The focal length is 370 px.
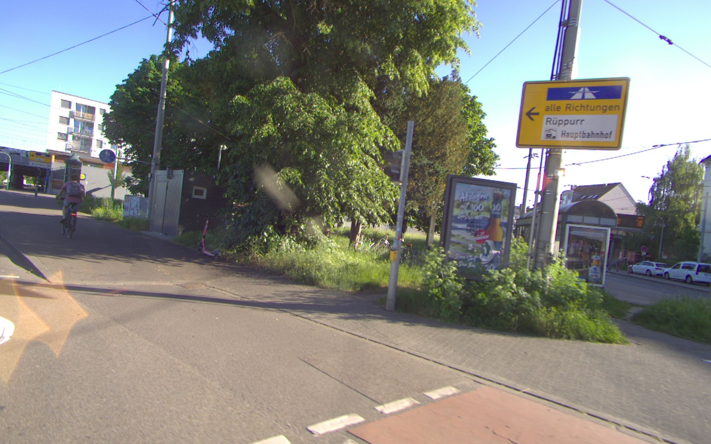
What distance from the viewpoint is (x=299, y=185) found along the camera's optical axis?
9.39 meters

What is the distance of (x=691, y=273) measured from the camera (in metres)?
30.8

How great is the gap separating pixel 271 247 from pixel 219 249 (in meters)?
1.56

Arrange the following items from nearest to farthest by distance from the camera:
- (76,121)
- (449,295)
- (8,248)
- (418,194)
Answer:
1. (449,295)
2. (8,248)
3. (418,194)
4. (76,121)

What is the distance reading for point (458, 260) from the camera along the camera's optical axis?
706 centimetres

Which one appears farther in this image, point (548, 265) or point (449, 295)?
point (548, 265)

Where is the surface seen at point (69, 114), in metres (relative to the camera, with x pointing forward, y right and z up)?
(65.11, -51.24, 20.14)

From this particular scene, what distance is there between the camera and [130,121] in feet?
100

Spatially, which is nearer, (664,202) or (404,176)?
(404,176)

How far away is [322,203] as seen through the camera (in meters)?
9.76

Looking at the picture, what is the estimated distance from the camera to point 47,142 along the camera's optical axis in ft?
208

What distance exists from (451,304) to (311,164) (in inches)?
202

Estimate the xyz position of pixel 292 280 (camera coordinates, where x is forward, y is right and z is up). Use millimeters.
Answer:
(8513, -1500, -1096)

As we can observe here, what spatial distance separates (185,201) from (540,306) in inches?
499

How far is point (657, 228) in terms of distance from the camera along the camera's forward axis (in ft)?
147

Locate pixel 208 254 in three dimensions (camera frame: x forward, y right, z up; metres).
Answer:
(10.96, -4.47, -0.66)

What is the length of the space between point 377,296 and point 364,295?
41 centimetres

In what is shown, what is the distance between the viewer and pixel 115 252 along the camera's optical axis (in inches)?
374

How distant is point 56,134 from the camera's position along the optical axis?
64.2 m

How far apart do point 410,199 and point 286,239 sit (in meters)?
6.18

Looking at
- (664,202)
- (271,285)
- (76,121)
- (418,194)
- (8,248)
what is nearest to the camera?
(271,285)

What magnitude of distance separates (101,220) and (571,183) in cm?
2791

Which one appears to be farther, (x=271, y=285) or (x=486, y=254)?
(x=271, y=285)
